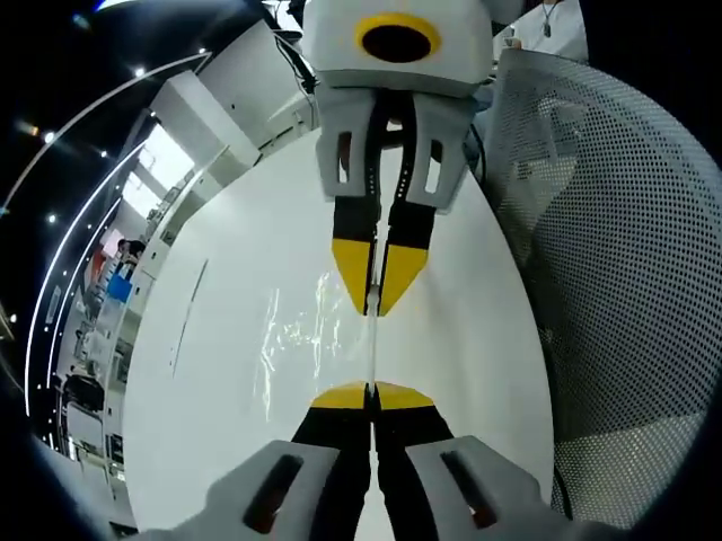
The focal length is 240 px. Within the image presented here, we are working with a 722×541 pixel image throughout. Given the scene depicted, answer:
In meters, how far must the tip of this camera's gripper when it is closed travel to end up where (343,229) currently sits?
0.07

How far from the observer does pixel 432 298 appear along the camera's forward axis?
209 millimetres

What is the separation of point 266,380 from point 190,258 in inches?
23.64

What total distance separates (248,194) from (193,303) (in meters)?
0.35

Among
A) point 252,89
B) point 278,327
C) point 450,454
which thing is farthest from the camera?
point 252,89

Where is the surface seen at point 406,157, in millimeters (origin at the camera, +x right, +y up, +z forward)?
(22, 63, 118)

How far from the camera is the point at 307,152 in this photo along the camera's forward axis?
1.860ft

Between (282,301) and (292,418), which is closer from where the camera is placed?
(292,418)

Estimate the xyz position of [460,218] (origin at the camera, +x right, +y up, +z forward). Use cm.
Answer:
(10.2, 5.9, 24.1)

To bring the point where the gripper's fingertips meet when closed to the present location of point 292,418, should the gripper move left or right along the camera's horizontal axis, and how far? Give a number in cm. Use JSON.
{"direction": "left", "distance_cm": 7.2}

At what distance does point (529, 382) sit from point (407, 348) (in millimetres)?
107

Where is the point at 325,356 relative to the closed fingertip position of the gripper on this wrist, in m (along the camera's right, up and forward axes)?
(-0.039, -0.033, 0.100)

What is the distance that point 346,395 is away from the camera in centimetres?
9.2

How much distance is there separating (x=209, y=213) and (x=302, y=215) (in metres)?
0.65

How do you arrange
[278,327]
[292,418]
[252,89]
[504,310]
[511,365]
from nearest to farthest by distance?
[511,365], [504,310], [292,418], [278,327], [252,89]

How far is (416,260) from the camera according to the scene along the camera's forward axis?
5.12 inches

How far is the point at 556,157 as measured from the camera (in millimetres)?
130

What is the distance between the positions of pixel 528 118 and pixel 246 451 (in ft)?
1.50

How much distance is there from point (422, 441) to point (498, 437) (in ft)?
0.39

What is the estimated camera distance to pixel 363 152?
114 mm

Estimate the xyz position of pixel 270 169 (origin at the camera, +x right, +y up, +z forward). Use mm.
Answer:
(-298, 316, 643)

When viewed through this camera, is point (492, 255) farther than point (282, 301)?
No

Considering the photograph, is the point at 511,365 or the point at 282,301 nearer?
the point at 511,365

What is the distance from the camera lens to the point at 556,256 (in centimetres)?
15.4

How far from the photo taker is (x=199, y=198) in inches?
87.09

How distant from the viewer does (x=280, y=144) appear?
3.48 m

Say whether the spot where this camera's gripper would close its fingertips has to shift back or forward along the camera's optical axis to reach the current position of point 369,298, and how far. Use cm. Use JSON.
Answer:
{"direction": "forward", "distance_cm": 2.1}
